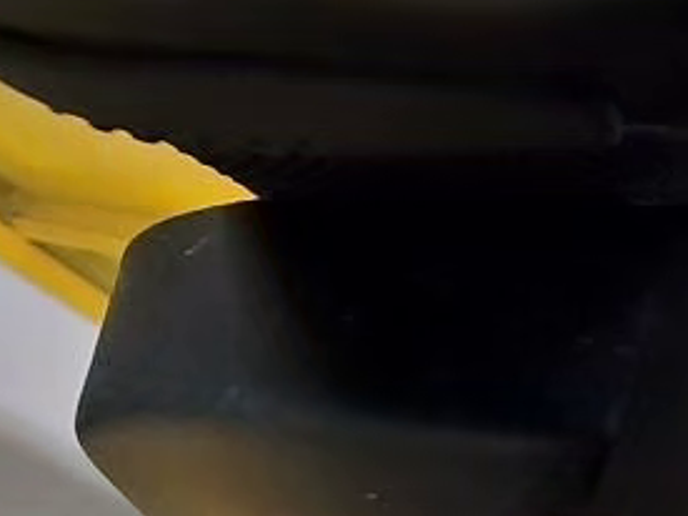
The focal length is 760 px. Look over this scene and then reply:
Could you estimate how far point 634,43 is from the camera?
1.98 inches

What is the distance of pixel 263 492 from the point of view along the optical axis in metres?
0.09

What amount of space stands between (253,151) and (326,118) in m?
0.01

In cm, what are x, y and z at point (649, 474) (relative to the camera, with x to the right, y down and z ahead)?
(2.5, 1.8, 5.9)

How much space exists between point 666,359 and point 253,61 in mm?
39

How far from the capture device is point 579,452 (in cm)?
6.5

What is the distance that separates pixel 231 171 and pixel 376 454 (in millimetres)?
31

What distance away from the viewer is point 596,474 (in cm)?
6.5

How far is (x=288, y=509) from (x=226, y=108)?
0.05 metres

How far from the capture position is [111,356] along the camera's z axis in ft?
0.33

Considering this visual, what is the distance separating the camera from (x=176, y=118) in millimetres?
67

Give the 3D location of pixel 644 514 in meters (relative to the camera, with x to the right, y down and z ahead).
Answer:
(0.025, 0.022, 0.060)

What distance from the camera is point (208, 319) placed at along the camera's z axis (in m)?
0.09

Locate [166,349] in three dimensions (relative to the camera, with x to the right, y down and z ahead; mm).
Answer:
(-20, 11, 94)

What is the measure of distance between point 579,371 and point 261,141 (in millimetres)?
34

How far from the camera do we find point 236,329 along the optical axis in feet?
0.29

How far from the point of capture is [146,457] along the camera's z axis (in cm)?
9.4

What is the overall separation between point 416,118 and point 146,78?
0.81 inches
